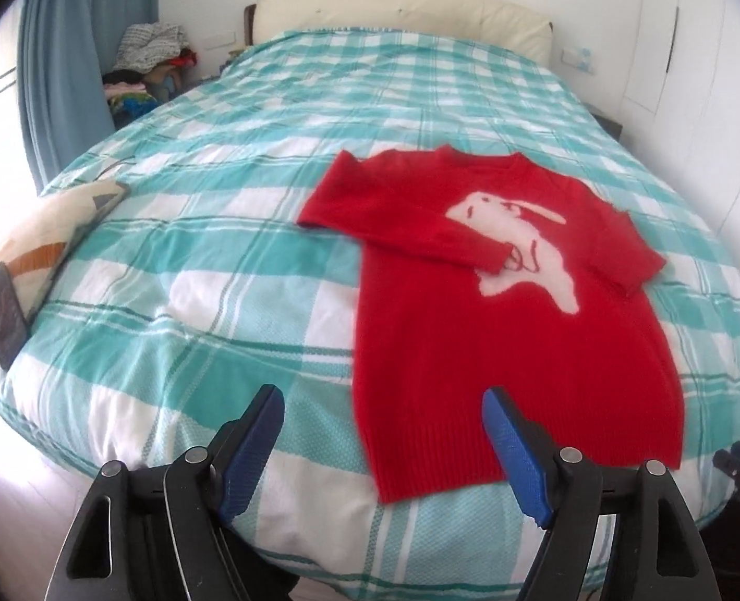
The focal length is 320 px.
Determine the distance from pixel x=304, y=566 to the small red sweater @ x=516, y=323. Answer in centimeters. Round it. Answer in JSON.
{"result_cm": 25}
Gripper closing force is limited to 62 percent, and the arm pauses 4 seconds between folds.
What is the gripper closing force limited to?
The gripper closing force is limited to 62 percent.
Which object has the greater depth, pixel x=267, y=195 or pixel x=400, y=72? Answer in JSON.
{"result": "pixel x=400, y=72"}
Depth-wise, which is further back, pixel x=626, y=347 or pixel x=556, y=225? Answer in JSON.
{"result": "pixel x=556, y=225"}
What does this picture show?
It shows a red sweater laid out on a plaid-covered bed, in front of a gripper with blue pads.
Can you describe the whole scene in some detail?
A red knitted sweater with a white animal design lies on a bed covered with a teal and white plaid cover. Two black gripper jaws with blue pads reach in from the bottom of the view. A patterned cushion, a blue curtain and a pile of clothes are off to the left, with white cabinet doors on the right.
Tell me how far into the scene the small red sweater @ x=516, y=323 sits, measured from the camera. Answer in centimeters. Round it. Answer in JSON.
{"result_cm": 26}
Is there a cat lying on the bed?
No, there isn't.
